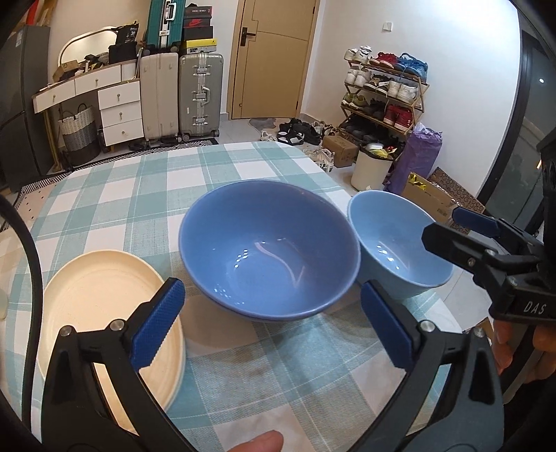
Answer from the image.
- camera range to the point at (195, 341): 9 in
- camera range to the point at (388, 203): 15 in
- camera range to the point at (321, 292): 9 in
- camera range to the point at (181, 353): 7 in
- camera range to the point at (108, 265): 9 in
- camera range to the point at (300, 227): 12 in
